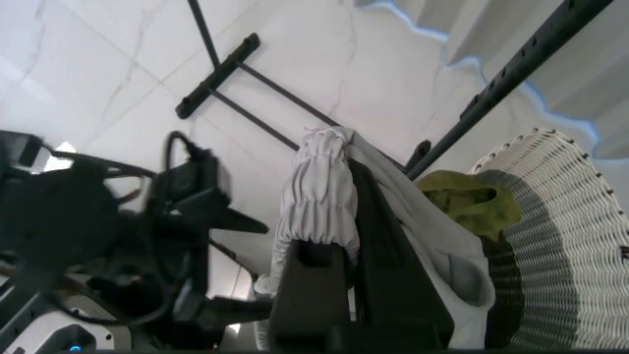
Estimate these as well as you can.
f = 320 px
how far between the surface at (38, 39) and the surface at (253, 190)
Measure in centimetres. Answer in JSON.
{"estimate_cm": 99.2}

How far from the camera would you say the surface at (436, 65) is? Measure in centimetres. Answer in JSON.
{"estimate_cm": 116.5}

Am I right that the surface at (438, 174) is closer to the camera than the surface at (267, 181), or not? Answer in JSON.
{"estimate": true}

